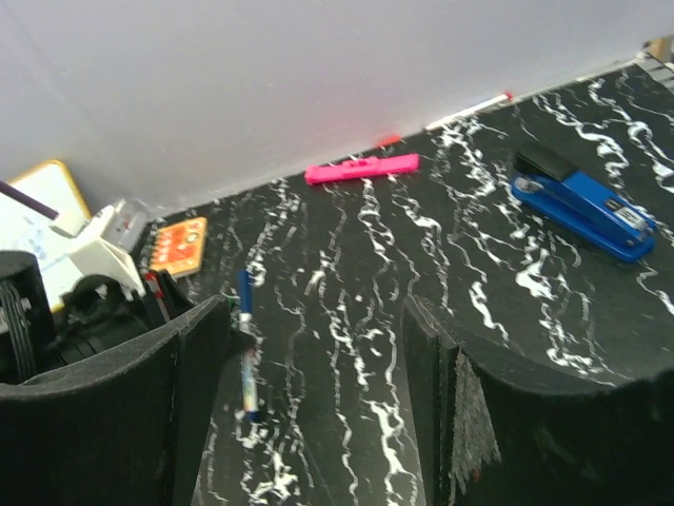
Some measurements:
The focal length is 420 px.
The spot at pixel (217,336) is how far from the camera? ~129 millimetres.
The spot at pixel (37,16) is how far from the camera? ~487 millimetres.
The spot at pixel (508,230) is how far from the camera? ~437 millimetres.
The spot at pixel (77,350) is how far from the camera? ~266 millimetres.
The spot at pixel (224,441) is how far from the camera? ~392 millimetres.
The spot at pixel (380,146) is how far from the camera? ~607 millimetres.
